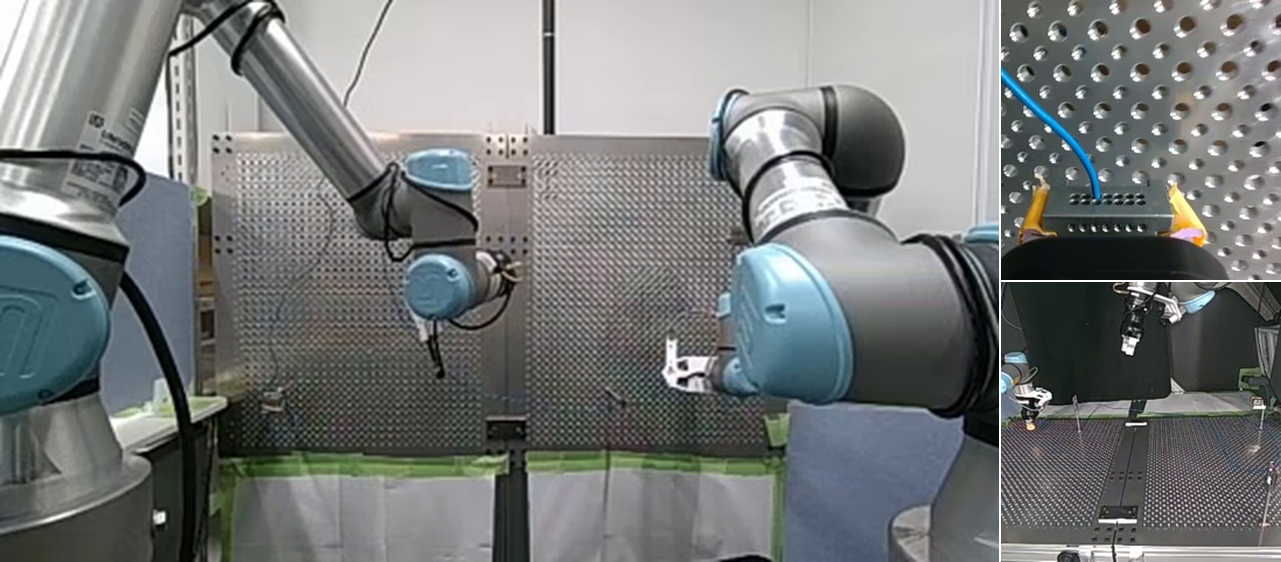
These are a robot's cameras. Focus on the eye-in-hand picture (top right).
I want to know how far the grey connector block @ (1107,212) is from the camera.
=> I'd say 4.4 inches.
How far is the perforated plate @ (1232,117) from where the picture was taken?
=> Somewhere near 7.1 inches.
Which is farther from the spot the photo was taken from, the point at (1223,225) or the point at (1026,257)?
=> The point at (1223,225).
